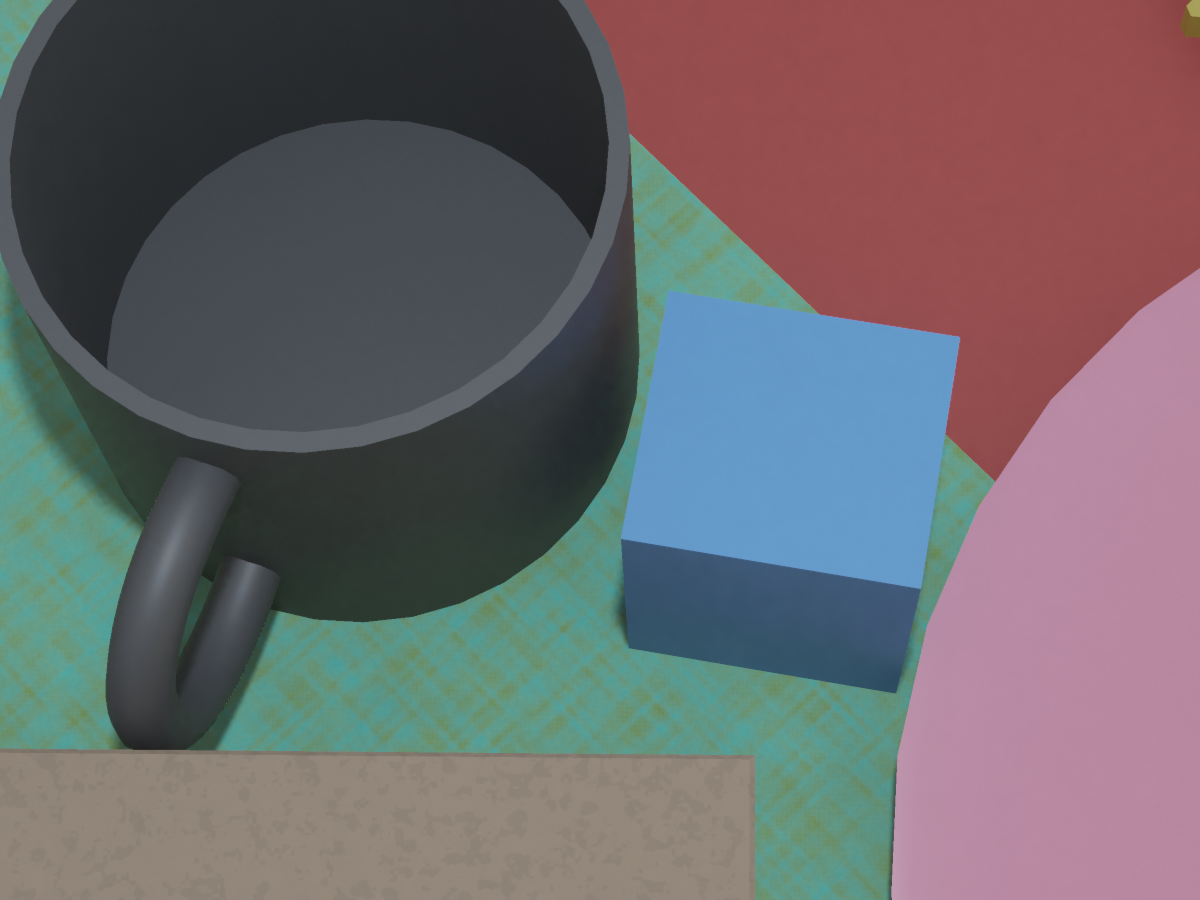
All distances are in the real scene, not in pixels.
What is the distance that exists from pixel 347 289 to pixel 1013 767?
0.444ft

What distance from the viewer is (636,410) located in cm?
49.1

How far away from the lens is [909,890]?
446mm

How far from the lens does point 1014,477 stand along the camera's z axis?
1.535 feet

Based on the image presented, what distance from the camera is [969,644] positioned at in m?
0.46

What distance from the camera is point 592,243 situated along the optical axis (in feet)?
1.36

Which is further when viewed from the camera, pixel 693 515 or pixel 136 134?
pixel 136 134

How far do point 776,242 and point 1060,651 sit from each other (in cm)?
8.9

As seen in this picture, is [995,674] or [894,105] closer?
[995,674]

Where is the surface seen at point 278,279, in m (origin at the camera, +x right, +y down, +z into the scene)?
(-0.054, -0.028, 0.497)

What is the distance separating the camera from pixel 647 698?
0.47m

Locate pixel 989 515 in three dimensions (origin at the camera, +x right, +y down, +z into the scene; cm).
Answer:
(6.1, 1.0, 46.6)

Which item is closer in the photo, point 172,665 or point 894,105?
point 172,665

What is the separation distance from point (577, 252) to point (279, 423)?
57 mm

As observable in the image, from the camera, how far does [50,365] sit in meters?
0.50

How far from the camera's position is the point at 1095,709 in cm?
46.0

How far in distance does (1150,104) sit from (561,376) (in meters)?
0.14
